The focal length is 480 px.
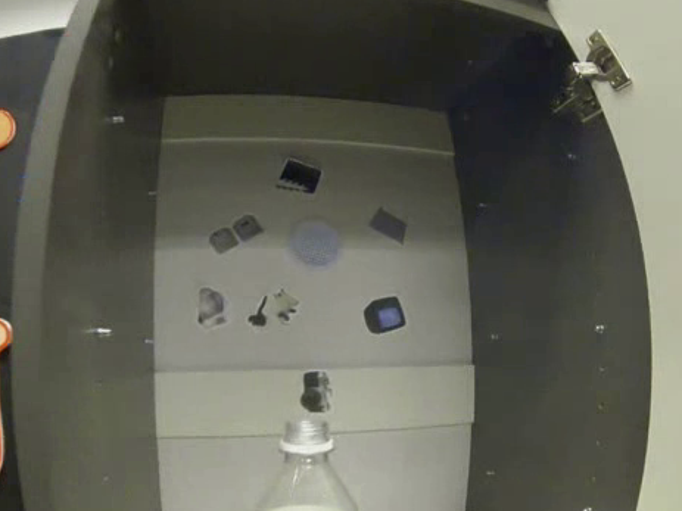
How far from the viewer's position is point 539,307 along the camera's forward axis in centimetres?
41.7

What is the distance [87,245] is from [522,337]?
39.3 centimetres

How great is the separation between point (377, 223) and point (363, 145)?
12.3 centimetres

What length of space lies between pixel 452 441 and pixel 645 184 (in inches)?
15.13

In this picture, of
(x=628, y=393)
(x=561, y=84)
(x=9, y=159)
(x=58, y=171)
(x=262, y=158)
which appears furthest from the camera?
(x=9, y=159)

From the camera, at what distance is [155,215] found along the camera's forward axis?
0.497 meters

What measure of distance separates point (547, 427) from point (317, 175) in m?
0.401

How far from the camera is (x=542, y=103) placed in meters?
0.423

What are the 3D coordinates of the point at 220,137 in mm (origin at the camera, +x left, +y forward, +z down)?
(140, 554, -170)

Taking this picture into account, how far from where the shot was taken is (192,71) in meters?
0.506

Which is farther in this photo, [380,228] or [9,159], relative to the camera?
[9,159]

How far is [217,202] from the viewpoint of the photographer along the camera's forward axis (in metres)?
0.526

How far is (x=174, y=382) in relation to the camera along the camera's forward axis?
44.7cm

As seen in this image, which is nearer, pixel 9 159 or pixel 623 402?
pixel 623 402

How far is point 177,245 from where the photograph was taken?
19.63 inches

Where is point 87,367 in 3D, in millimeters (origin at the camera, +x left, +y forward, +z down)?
(144, 232, 68)

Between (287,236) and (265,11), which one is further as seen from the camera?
(287,236)

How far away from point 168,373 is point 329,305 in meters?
0.194

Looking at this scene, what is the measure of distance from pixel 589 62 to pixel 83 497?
0.511 meters

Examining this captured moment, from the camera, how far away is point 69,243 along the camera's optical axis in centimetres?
21.9

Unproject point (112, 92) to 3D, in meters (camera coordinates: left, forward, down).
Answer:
(0.156, 0.300, -0.146)

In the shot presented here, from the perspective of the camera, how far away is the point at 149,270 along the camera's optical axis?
1.477ft

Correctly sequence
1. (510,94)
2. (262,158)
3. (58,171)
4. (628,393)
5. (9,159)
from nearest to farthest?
(58,171)
(628,393)
(510,94)
(262,158)
(9,159)
